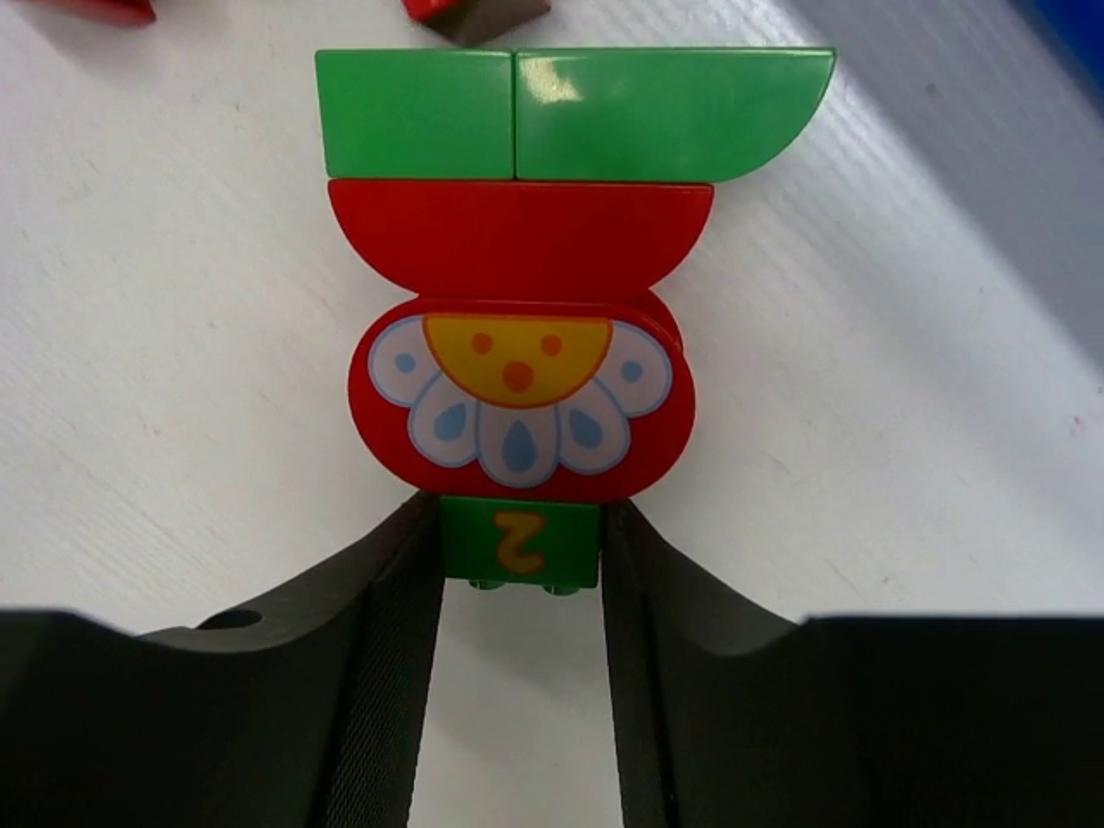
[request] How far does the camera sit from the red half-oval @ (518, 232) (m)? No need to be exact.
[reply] 0.11
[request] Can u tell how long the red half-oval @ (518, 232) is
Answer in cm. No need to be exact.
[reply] 6
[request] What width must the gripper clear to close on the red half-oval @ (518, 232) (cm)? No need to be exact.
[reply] 2
